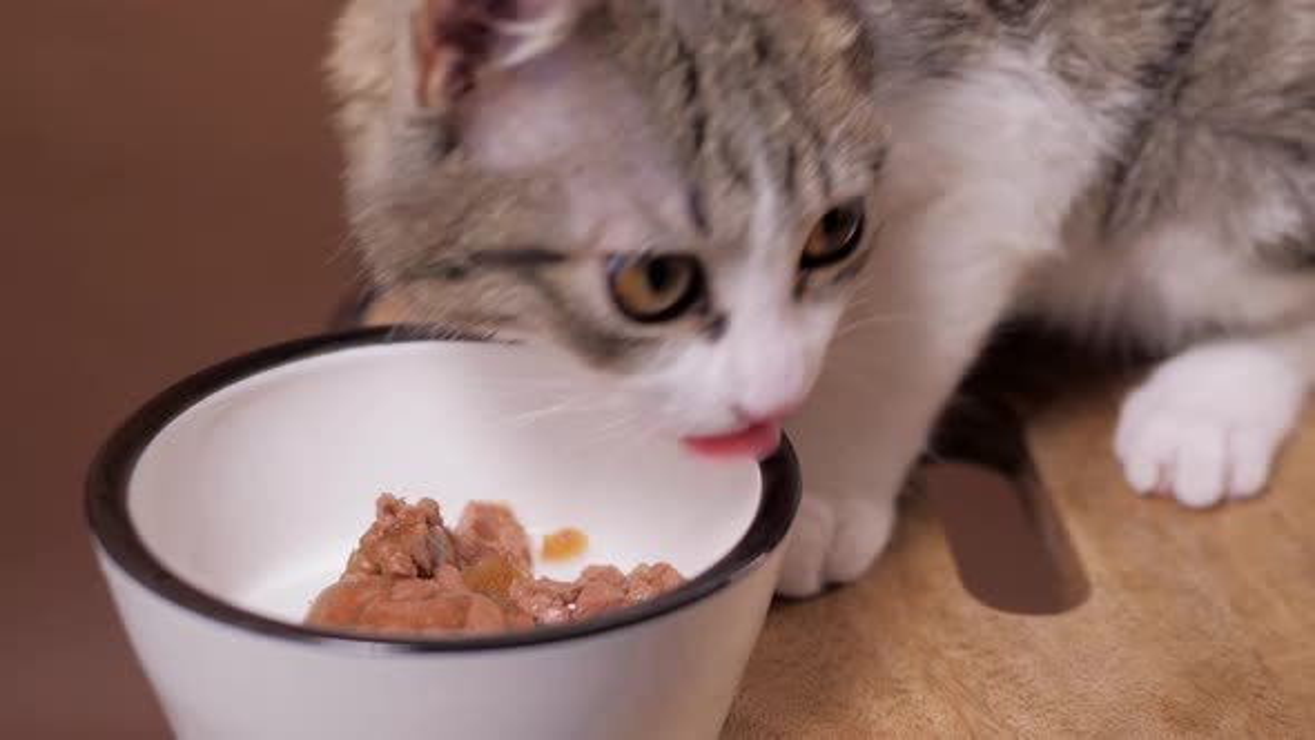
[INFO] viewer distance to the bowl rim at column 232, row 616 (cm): 38.6
